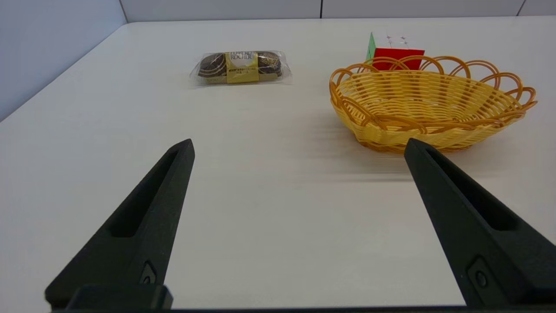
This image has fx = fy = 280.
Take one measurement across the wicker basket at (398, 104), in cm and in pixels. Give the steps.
Actual span ≈ 17.2 cm
Opposite edges: (332, 105), (536, 101)
Apparent span = √((536 − 332)² + (105 − 101)²) = 204 px
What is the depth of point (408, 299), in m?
0.168
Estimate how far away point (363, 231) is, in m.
0.204
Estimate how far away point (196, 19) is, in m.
0.581
